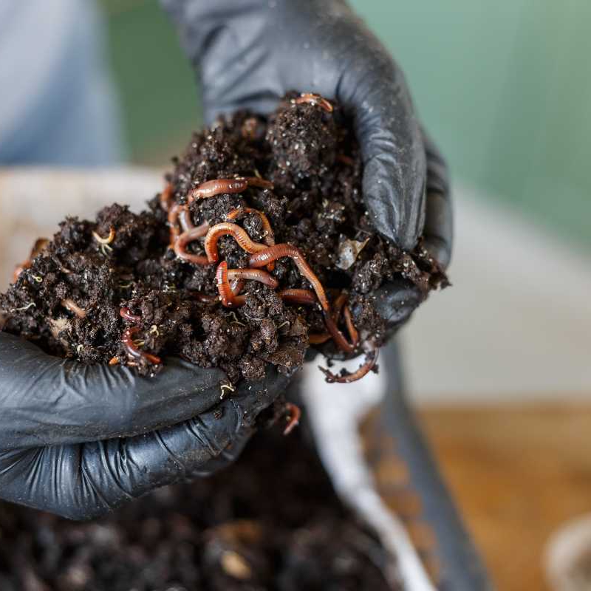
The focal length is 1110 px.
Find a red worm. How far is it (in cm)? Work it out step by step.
Position in the image: (226, 187)
Opposite edges: (189, 193), (270, 182)
Apparent size = sqrt((270 - 189)^2 + (193 - 182)^2) = 82 px
True size ≈ 2.7 cm
Depth = focal length * true size / apparent size = 1110 * 2.7 / 82 = 36.5 cm
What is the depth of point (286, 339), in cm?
35.8
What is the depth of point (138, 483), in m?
0.36
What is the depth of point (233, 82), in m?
0.47
